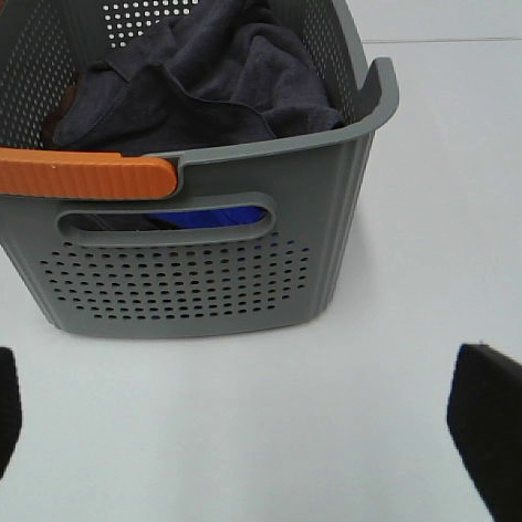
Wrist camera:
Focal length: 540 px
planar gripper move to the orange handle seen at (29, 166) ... Left: 9.7 centimeters, up: 1.2 centimeters.
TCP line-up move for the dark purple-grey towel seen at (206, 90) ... Left: 2.1 centimeters, up: 2.4 centimeters.
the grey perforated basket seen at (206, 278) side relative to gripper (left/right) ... Left.
